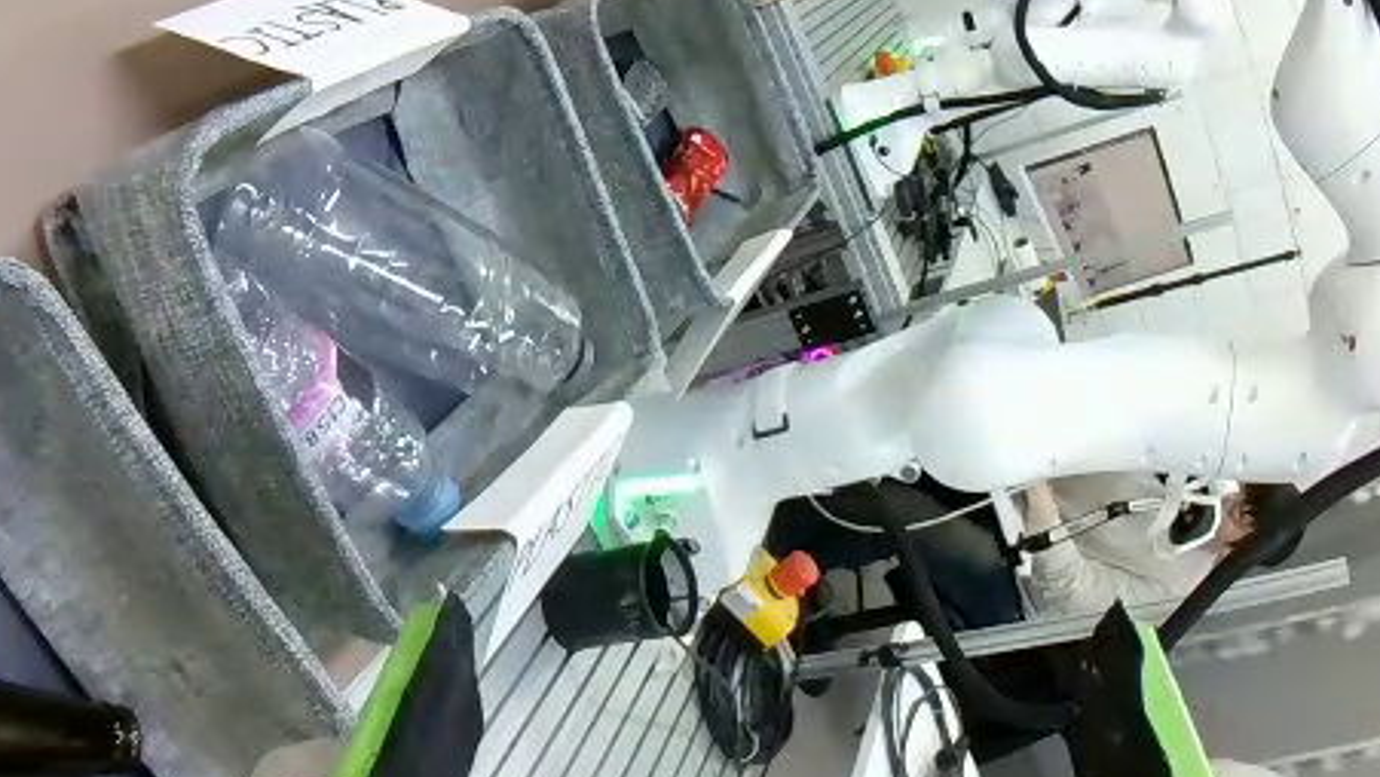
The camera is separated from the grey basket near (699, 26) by 34.6 inches.
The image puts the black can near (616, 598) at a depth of 33.8 inches.
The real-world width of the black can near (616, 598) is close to 2.9 inches.
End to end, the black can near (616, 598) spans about 5.0 inches.
